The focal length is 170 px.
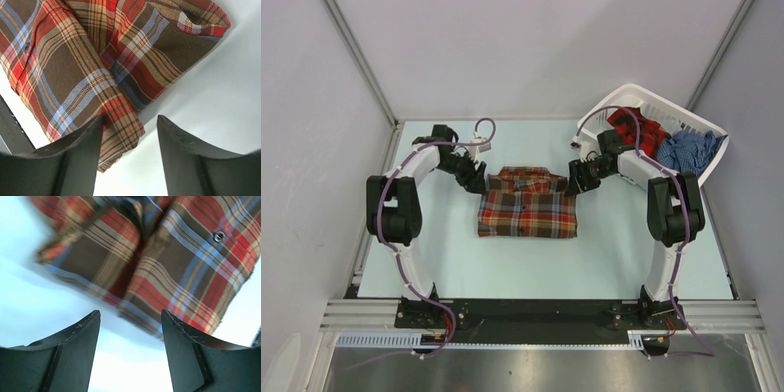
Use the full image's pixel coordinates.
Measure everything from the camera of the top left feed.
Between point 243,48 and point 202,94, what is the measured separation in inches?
2.03

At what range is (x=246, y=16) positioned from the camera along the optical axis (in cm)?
13.4

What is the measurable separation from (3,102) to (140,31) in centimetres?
43.1

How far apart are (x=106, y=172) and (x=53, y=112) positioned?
148 mm

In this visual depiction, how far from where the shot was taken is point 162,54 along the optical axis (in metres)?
0.156

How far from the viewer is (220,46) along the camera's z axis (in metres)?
0.149

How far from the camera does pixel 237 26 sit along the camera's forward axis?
138 mm

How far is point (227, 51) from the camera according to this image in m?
0.147

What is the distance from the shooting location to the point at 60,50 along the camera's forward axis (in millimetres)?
173

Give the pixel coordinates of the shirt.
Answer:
[98,57]

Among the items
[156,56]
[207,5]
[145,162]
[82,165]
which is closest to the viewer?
[82,165]

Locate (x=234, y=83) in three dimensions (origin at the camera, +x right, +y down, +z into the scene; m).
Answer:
(0.091, -0.013, 0.150)

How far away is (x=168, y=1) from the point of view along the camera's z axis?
0.138m

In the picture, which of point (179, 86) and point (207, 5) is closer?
point (207, 5)

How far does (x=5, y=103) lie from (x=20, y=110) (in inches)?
2.74

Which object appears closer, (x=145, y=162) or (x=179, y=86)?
(x=179, y=86)

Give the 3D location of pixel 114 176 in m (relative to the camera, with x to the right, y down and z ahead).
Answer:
(-0.025, 0.122, 0.273)

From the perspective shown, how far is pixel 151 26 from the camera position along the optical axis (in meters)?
0.150
